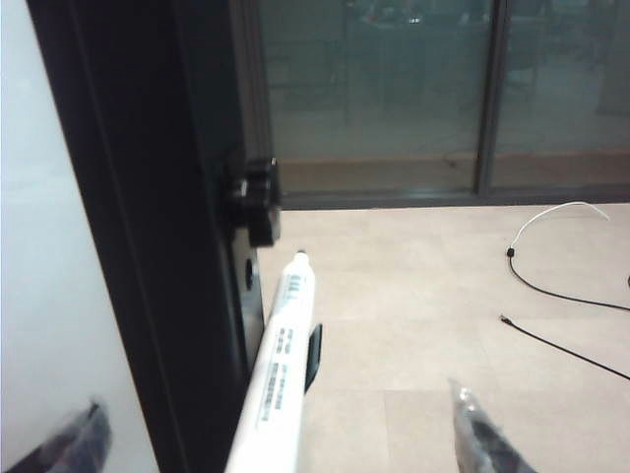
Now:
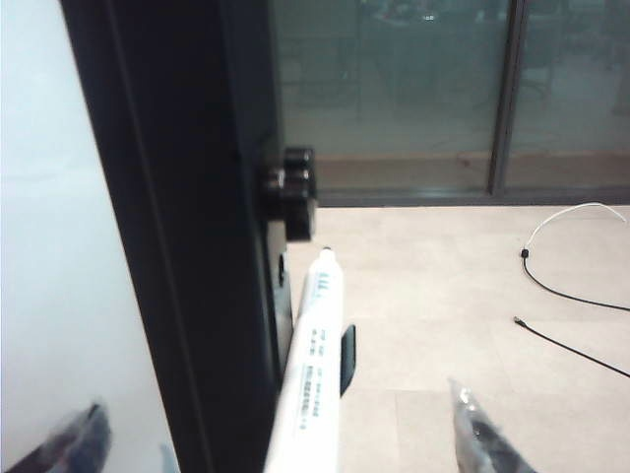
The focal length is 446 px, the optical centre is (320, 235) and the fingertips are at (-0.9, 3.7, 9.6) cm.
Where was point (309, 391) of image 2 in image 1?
[273, 386]
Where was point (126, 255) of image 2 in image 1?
[101, 263]
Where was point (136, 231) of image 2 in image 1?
[109, 239]
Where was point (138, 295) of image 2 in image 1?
[113, 300]
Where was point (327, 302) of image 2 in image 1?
[297, 303]
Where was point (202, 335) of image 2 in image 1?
[173, 335]
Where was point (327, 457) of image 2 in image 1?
[286, 445]
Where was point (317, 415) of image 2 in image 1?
[279, 408]
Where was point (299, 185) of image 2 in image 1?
[261, 194]
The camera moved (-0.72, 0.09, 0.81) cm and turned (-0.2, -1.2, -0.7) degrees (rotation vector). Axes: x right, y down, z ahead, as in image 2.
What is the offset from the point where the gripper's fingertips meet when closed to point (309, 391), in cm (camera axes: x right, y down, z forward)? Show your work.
Match in image 1: (273, 386)
Lens distortion: small
Without the rotation = (273, 386) rotated by (0.2, 1.2, 0.7) degrees = (281, 383)
Parallax in x = 281 − 309 = -28 px
Pixels from centre = 281 − 320 = -39 px
Depth = (focal length × move right − pixels from centre × move ahead) ÷ parallax = (446 × (-0.72) − (-39) × 0.81) ÷ (-28) = (-321.12 − (-31.59)) ÷ (-28) = -289.53 ÷ (-28) = 10.3 cm
Right of the camera = (x − centre x) × depth ÷ focal length = (309 − 320) × 10.3 ÷ 446 = -0.3 cm
Down from the camera = (y − centre y) × depth ÷ focal length = (391 − 235) × 10.3 ÷ 446 = 3.6 cm
From the fingertips = (right, down, depth) − fingertips = (-0.3, 3.6, 10.3) − (-0.9, 3.7, 9.6) = (0.6, -0.1, 0.7) cm
Would closing now pinch that exact spot? maybe
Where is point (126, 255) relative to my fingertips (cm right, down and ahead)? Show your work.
Match in image 1: (101, 263)
Lens distortion: small
Without the rotation = (101, 263) rotated by (0.2, 1.2, 0.7) degrees = (112, 259)
Parallax in x = 112 − 126 = -14 px
Pixels from centre = 112 − 320 = -208 px
Depth = (focal length × move right − pixels from centre × move ahead) ÷ parallax = (446 × (-0.72) − (-208) × 0.81) ÷ (-14) = (-321.12 − (-168.48)) ÷ (-14) = -152.64 ÷ (-14) = 10.9 cm
Right of the camera = (x − centre x) × depth ÷ focal length = (126 − 320) × 10.9 ÷ 446 = -4.7 cm
Down from the camera = (y − centre y) × depth ÷ focal length = (255 − 235) × 10.9 ÷ 446 = 0.5 cm
From the fingertips = (right, down, depth) − fingertips = (-4.7, 0.5, 10.9) − (-0.9, 3.7, 9.6) = (-3.8, -3.2, 1.3) cm
Would closing now pinch that exact spot? no
